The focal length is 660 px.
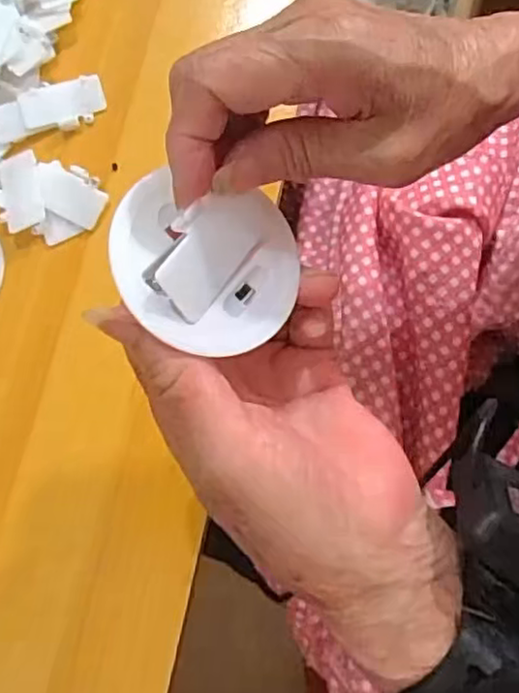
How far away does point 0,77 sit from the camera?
37.0cm

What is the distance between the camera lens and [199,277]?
0.702ft

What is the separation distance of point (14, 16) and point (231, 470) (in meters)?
0.310

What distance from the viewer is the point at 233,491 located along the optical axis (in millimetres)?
210

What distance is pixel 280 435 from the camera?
21.8cm

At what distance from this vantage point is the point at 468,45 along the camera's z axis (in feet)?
0.647

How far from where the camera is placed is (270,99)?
186 millimetres

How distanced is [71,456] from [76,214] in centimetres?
12.8

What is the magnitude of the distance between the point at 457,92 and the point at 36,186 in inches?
10.19

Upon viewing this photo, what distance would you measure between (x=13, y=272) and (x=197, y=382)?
208mm

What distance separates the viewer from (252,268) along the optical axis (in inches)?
9.07

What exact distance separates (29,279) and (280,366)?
18.4 cm

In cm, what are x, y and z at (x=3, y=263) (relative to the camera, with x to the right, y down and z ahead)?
(-14.4, -5.1, 37.5)

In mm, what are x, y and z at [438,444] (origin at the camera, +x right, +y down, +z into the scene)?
(93, 45, 355)

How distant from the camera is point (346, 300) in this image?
35.9 centimetres

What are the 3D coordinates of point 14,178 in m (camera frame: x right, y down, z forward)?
(-0.141, -0.099, 0.371)

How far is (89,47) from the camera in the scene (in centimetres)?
37.6

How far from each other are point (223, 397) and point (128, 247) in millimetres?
56
